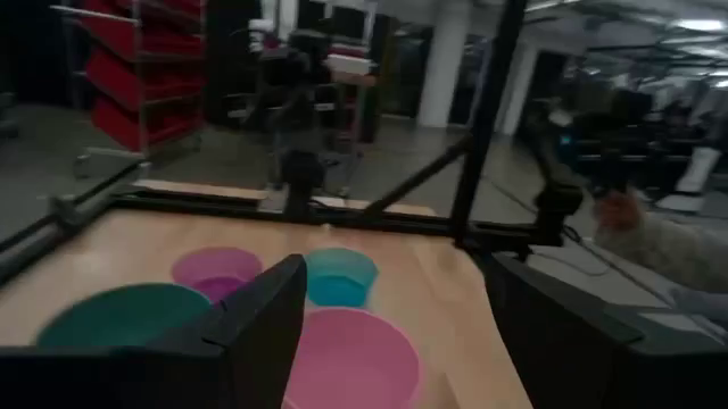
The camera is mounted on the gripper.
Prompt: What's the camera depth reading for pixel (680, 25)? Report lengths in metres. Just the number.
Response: 4.39

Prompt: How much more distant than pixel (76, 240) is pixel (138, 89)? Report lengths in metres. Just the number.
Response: 2.02

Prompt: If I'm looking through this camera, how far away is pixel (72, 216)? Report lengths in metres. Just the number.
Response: 0.63

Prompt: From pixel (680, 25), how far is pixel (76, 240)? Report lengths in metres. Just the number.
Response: 6.13

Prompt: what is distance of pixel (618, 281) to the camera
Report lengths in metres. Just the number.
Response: 2.44

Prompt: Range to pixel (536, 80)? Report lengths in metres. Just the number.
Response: 5.05

